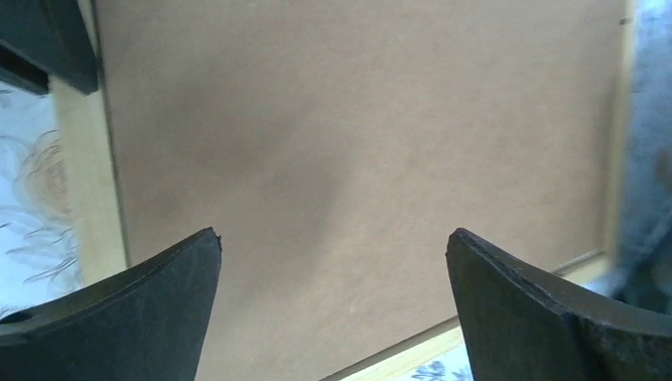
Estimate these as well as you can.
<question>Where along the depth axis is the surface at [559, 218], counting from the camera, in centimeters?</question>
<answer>34.5 centimeters</answer>
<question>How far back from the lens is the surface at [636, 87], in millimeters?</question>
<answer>409 millimeters</answer>
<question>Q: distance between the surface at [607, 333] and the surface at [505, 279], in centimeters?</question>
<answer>3.5 centimeters</answer>
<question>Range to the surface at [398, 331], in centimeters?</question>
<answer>25.8 centimeters</answer>
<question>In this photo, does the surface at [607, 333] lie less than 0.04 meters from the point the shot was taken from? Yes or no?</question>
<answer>no</answer>
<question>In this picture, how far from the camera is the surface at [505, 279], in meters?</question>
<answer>0.098 meters</answer>
